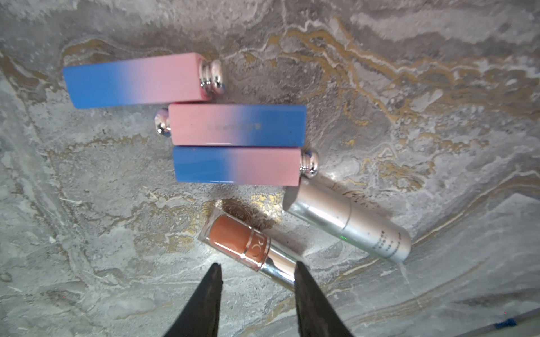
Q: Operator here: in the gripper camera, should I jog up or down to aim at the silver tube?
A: up
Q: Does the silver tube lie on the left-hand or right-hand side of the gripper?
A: right
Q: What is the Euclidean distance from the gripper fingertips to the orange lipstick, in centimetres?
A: 2.8 centimeters
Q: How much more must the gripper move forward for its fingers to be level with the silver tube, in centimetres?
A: 2.0 centimeters
